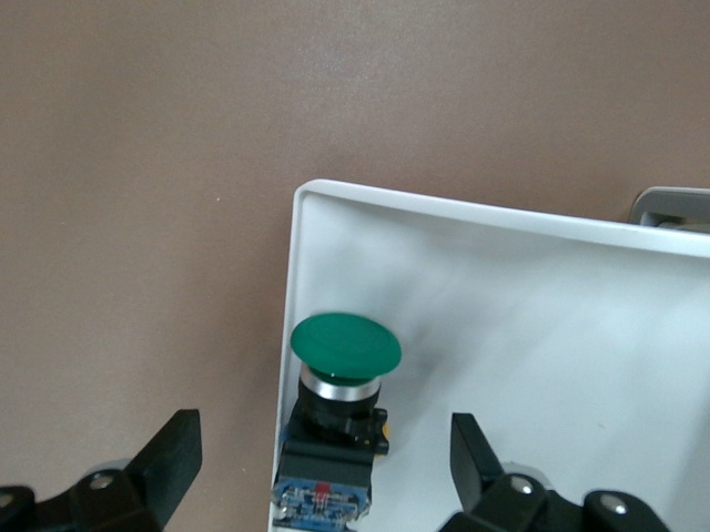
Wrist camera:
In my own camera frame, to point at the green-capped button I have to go up.
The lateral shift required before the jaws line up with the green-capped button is 0.6 centimetres to the right.
